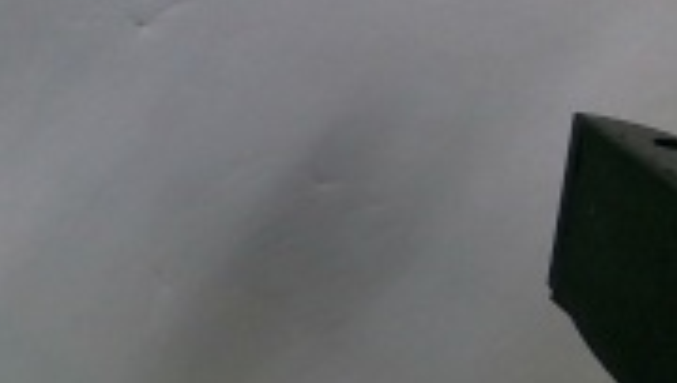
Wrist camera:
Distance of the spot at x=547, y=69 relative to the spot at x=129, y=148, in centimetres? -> 8.2 centimetres.
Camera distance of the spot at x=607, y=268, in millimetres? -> 79 millimetres.
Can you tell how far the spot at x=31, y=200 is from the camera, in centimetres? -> 15.9 centimetres.
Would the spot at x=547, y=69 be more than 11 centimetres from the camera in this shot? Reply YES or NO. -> YES.
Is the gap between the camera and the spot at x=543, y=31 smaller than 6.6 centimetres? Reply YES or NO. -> NO.
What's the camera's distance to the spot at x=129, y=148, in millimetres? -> 158 millimetres.
